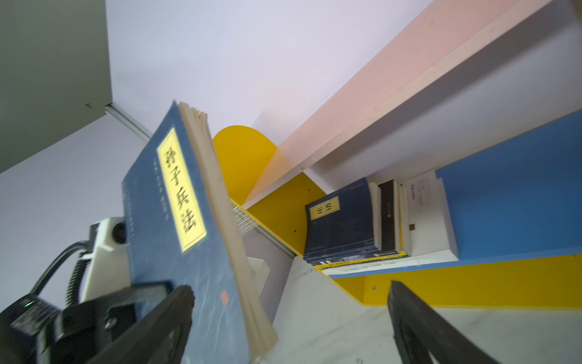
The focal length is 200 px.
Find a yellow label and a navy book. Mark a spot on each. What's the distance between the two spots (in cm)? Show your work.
Yellow label: at (186, 214), depth: about 15.7 cm
Navy book: at (340, 215), depth: about 43.0 cm
Offset in the image plane: about 19.5 cm
Depth offset = 43.0 - 15.7 = 27.3 cm
Straight-line distance = sqrt(offset in the image plane^2 + depth offset^2) = sqrt(19.5^2 + 27.3^2) = 33.5 cm
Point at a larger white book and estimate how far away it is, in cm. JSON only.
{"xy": [431, 248], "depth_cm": 31.8}
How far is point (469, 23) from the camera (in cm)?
16.1
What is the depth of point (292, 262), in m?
0.929
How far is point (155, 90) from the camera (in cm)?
62.9
